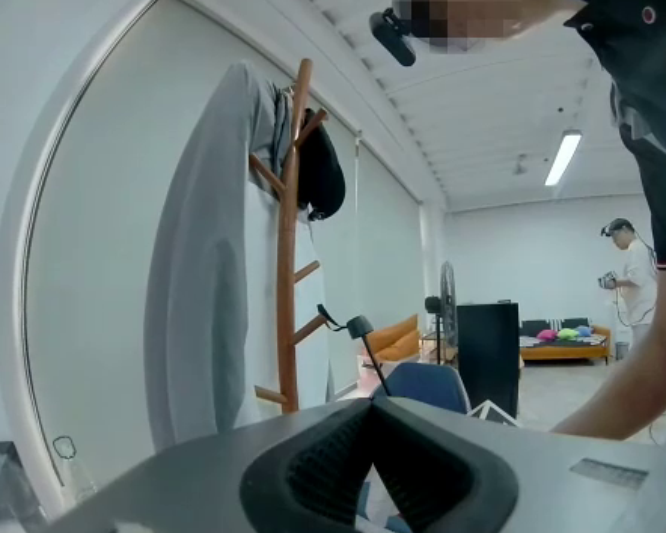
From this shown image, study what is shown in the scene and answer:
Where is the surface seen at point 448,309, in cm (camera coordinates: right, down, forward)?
(99.6, 37.0, 178.6)

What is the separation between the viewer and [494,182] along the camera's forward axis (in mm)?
3025

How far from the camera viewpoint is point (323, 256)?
148.1 cm

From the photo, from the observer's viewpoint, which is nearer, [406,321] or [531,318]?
[406,321]

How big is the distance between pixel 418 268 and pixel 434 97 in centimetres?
205.3

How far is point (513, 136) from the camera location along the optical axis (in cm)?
195.6

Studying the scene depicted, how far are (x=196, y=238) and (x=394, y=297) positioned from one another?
7.335 ft

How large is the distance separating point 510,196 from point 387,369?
366.3cm

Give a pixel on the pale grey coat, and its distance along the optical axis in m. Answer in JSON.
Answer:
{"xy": [201, 279], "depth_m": 0.178}

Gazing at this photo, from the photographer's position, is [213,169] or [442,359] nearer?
[213,169]

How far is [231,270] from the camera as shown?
0.20 metres

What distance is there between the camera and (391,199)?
247.5 centimetres

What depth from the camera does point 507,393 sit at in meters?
1.05

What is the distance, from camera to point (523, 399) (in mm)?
1583

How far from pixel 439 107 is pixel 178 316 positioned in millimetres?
2600

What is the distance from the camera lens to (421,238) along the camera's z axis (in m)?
3.17

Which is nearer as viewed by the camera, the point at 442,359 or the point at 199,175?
the point at 199,175

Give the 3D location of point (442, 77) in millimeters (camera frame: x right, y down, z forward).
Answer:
(850, -1641, 1498)
